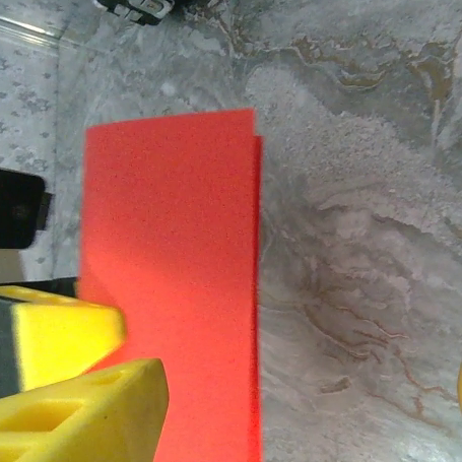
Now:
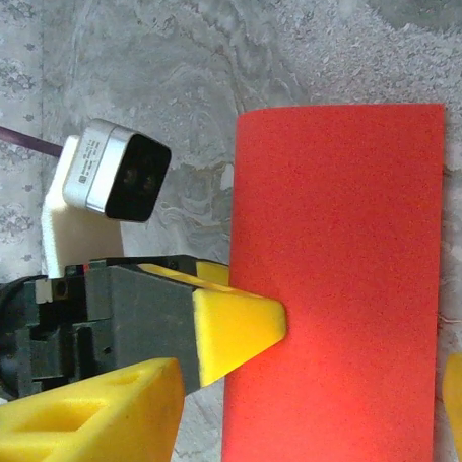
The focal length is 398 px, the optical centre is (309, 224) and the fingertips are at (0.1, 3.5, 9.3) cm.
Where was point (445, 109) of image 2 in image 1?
[374, 172]
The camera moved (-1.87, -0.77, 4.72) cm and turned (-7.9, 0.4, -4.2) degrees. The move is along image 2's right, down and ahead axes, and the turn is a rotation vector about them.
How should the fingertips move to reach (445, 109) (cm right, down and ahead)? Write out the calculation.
Same point in image 1: (374, 172)
Lens distortion: small
With the camera's turn undone = (374, 172) rotated by (7.9, -0.4, 4.2) degrees = (379, 120)
Disparity in x = 379 - 445 = -66 px
Pixels from centre = 379 - 309 = 70 px
Depth = (focal length × move right - pixels from centre × move ahead) / disparity = (398 × (-1.87) - 70 × 4.72) / (-66) = (-744.26 - 330.4) / (-66) = -1074.66 / (-66) = 16.3 cm
Right of the camera = (x - centre x) × depth / focal length = (445 - 309) × 16.3 / 398 = 5.6 cm
Down from the camera = (y - centre y) × depth / focal length = (109 - 224) × 16.3 / 398 = -4.7 cm
From the fingertips = (right, down, depth) - fingertips = (5.6, -4.7, 16.3) - (0.1, 3.5, 9.3) = (5.5, -8.2, 7.0) cm
Between the fingers? no
